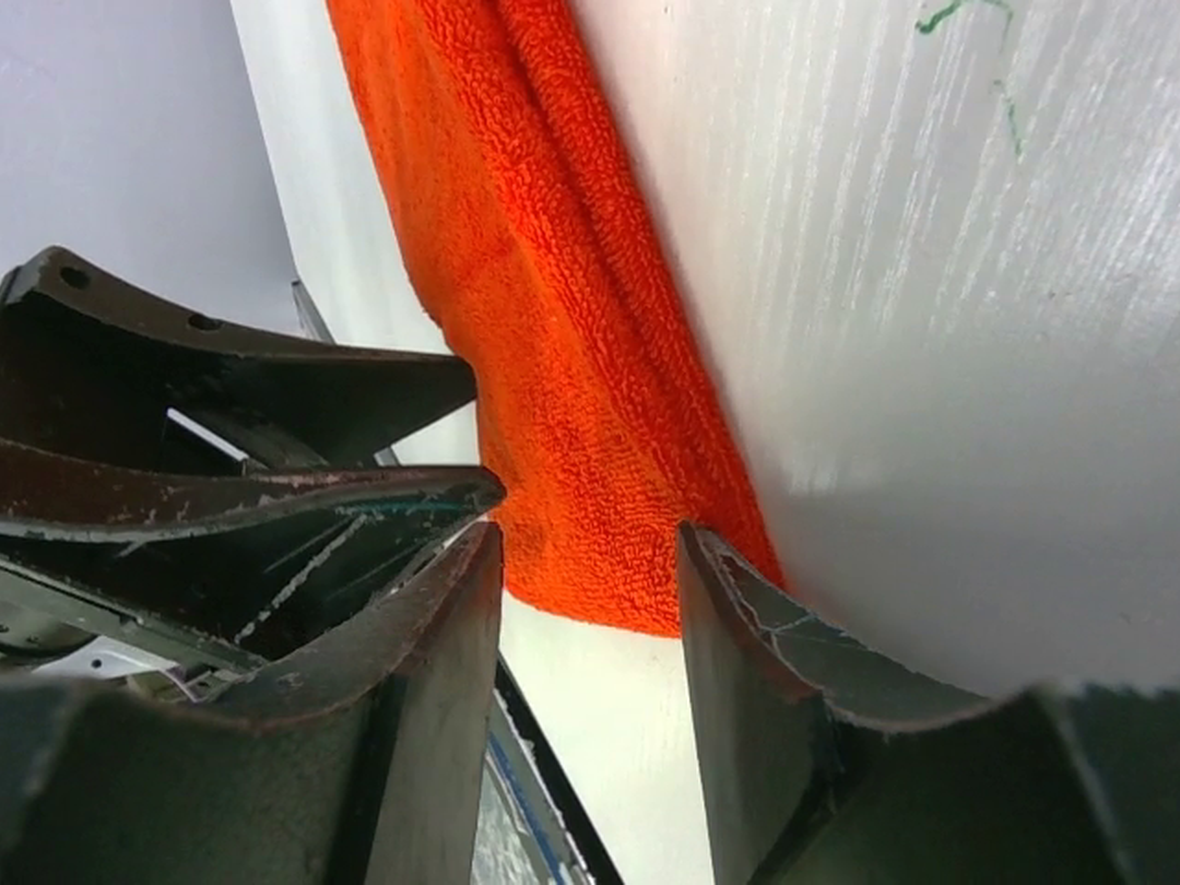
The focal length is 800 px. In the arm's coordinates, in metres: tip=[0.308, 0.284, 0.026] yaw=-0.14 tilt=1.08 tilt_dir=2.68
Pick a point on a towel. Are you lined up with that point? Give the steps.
Towel: at (533, 257)
Going straight down, the gripper lands at: (650, 512)
Error right in the image: about -0.037 m
Error up in the image: about 0.040 m
Image right, in the arm's axes = (cos(yaw), sin(yaw)) = (cos(-0.14), sin(-0.14)) = (0.990, -0.140)
Image up, in the arm's axes = (-sin(yaw), cos(yaw)) = (0.140, 0.990)
Move = error right * image right + error up * image up = -0.037 * (0.990, -0.140) + 0.040 * (0.140, 0.990) = (-0.031, 0.045) m
New position = tip + move = (0.308, 0.284) + (-0.031, 0.045) = (0.277, 0.329) m
Distance to move = sqrt((-0.031)^2 + 0.045^2) = 0.055 m
Lined up (within 0.02 m)? 0.055 >= 0.02, so no
